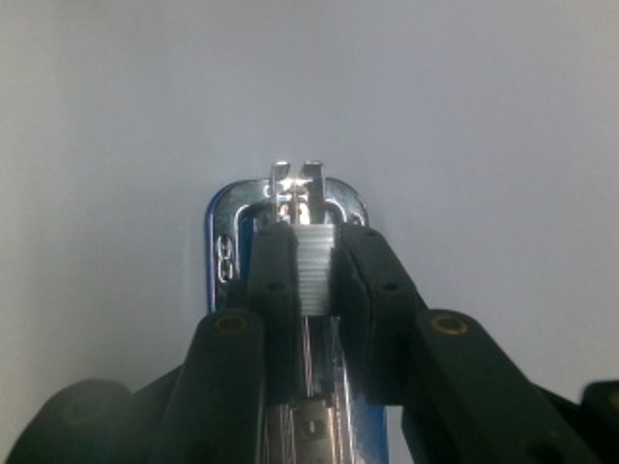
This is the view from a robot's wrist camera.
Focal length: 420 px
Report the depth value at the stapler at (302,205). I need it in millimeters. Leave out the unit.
101
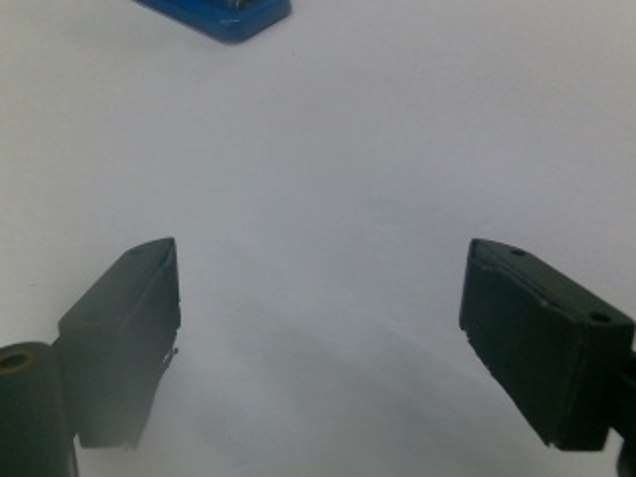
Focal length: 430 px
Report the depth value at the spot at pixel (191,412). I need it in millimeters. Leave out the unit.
118
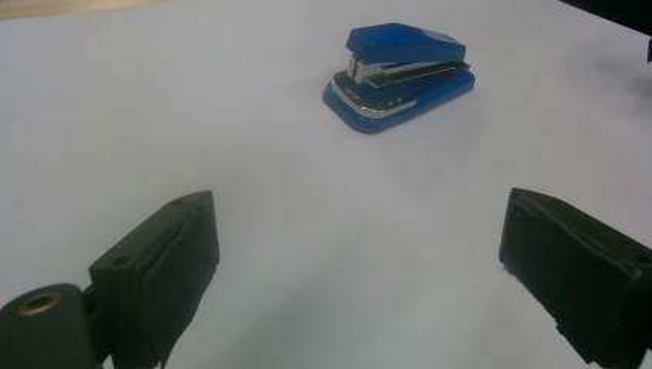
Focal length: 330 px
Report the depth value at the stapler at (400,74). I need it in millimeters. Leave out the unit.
241
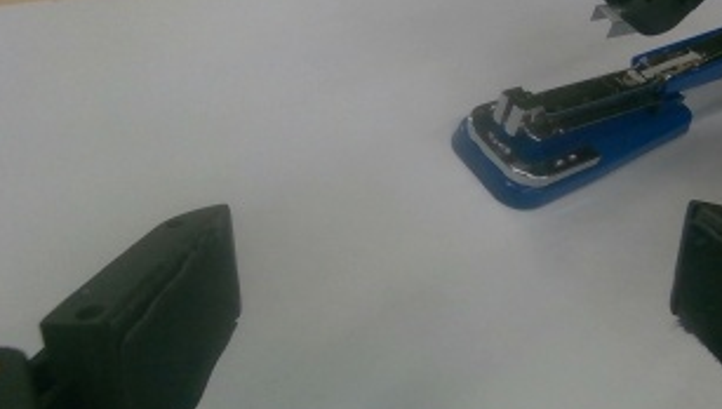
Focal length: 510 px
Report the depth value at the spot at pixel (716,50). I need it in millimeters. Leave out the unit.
263
